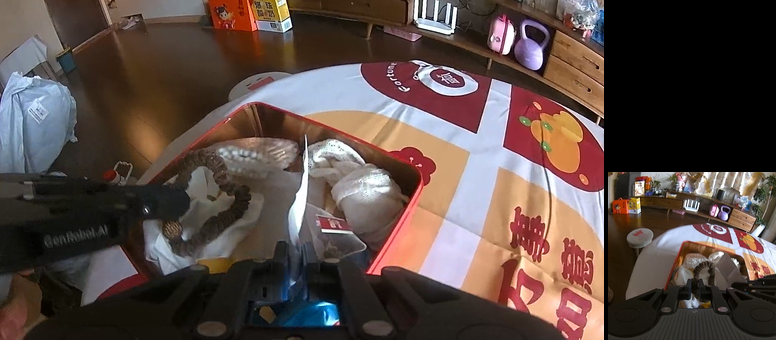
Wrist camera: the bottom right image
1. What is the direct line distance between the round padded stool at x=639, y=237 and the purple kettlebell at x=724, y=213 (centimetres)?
My estimate is 138.1 centimetres.
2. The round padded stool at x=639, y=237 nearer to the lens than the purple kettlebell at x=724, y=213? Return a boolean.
true
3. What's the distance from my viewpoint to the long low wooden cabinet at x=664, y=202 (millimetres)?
It's 1496 millimetres away.
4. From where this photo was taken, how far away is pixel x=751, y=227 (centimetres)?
Approximately 154.4 centimetres.
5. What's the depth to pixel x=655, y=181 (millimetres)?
Maybe 1455 millimetres.
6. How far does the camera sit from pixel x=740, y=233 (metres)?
It's about 0.540 metres away.
